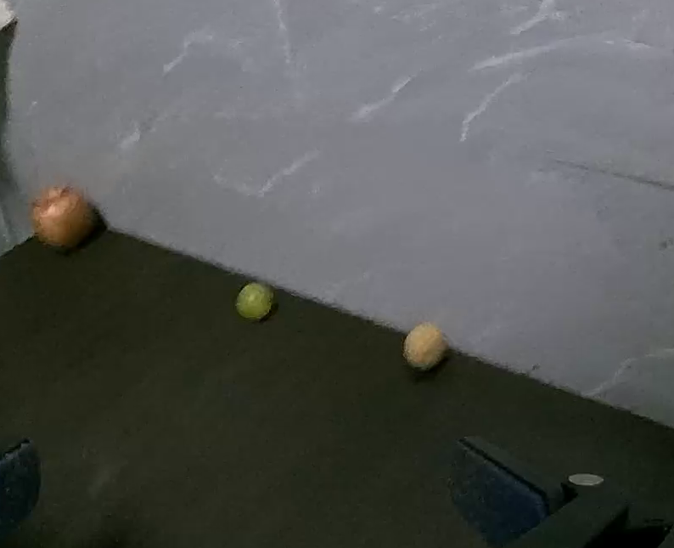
From the viewpoint, the surface at <183, 297> is farther than the surface at <673, 307> by approximately 20cm.
Checking the surface at <594, 24> against the surface at <400, 456>, the farther from the camera turns out to be the surface at <400, 456>.
Between the surface at <166, 443> and the surface at <69, 309>, the one that comes first in depth is the surface at <166, 443>.
From the lens, the surface at <146, 403> is about 41cm away.
A straight line from the surface at <673, 307> to the surface at <400, 456> would be 17cm long.
